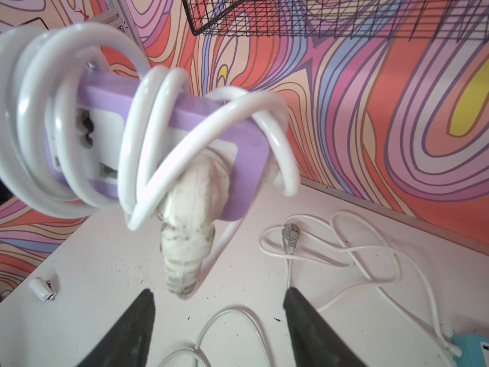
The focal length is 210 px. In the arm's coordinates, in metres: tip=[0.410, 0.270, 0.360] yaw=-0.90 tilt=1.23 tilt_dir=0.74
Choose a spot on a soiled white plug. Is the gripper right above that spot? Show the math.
Soiled white plug: at (188, 241)
Spot straight below the gripper: (258, 366)
Error right in the picture ≈ -0.005 m
Error up in the picture ≈ 0.008 m
Picture right, in the arm's axes = (cos(yaw), sin(yaw)) = (cos(-0.90), sin(-0.90)) = (0.622, -0.783)
Picture up, in the arm's axes = (-sin(yaw), cos(yaw)) = (0.783, 0.622)
Move = error right × picture right + error up × picture up = -0.005 × (0.622, -0.783) + 0.008 × (0.783, 0.622) = (0.003, 0.009) m
New position = tip + move = (0.410, 0.270) + (0.003, 0.009) = (0.413, 0.279) m
Length of the move = √(0.003² + 0.009²) = 0.009 m
Lined up (within 0.02 m)? 0.009 < 0.02, so yes
